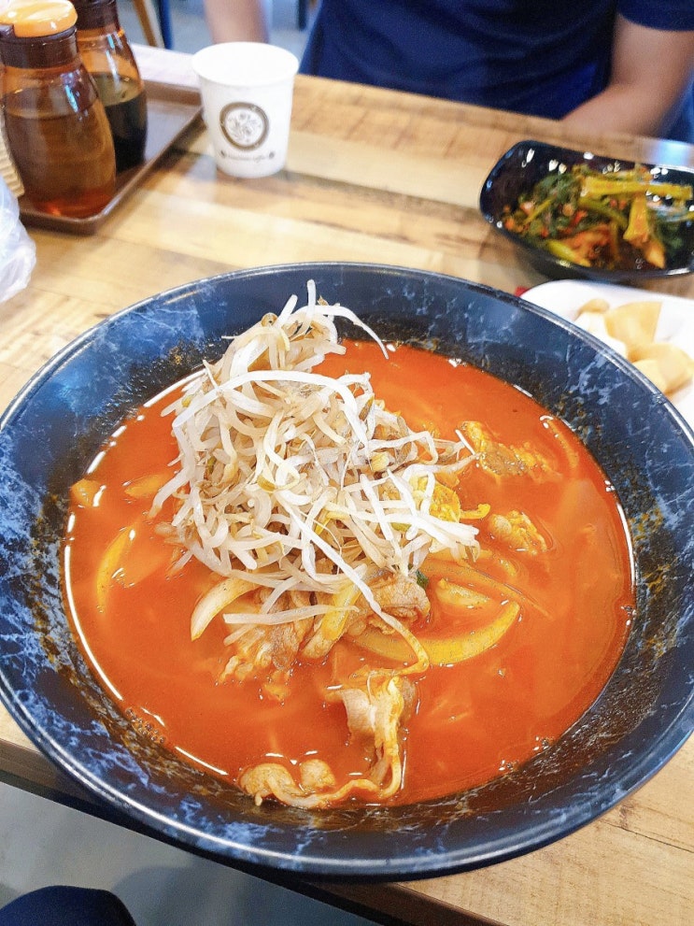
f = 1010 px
The dark liquid in bottle seen at x=124, y=118 is how far from the camera? Answer in centimetres. 55.4
How far does the camera sit from the white paper cup? Answer in centimetres. 55.7
Along the viewing direction, how far away is the metal condiment tray? Answer in centimetres. 60.5
